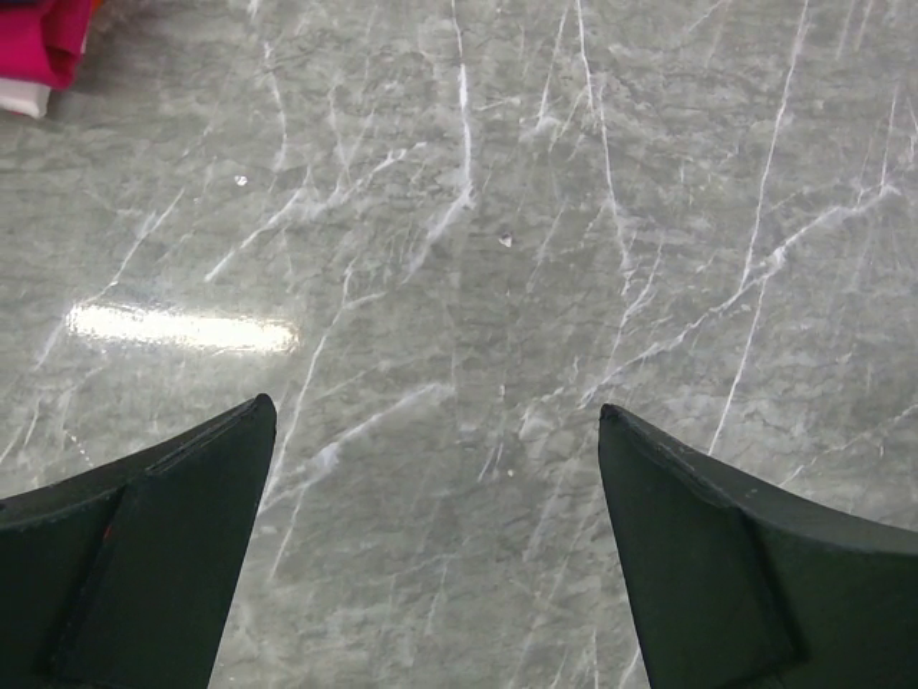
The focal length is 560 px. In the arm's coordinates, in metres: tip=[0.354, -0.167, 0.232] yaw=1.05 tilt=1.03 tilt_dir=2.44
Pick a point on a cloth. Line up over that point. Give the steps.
Cloth: at (43, 35)
Going straight down, the gripper lands at: (350, 414)
Error right in the image ~ -0.162 m
Error up in the image ~ 0.182 m
Image right, in the arm's axes = (cos(yaw), sin(yaw)) = (cos(1.05), sin(1.05)) = (0.498, 0.867)
Image up, in the arm's axes = (-sin(yaw), cos(yaw)) = (-0.867, 0.498)
Move = error right * image right + error up * image up = -0.162 * (0.498, 0.867) + 0.182 * (-0.867, 0.498) = (-0.238, -0.050) m
New position = tip + move = (0.354, -0.167) + (-0.238, -0.050) = (0.116, -0.217) m
Distance to move = sqrt((-0.238)**2 + (-0.050)**2) = 0.243 m
Lined up already (within 0.02 m)? 0.243 >= 0.02, so no
